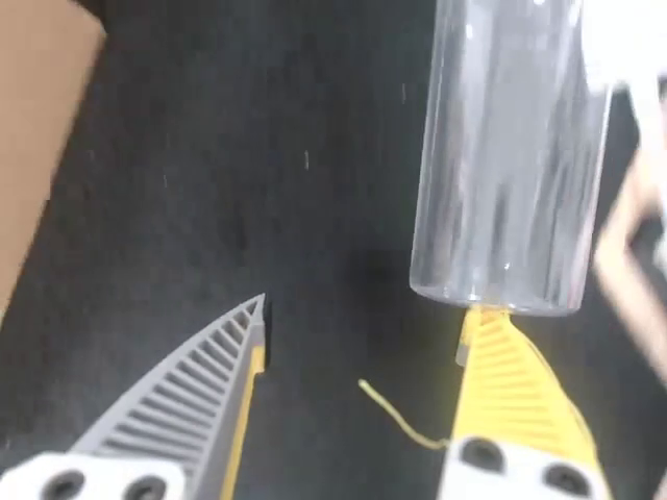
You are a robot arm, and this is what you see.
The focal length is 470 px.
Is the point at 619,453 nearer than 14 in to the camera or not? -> yes
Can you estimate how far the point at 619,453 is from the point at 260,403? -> 4.6 in
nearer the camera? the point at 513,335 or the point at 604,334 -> the point at 513,335
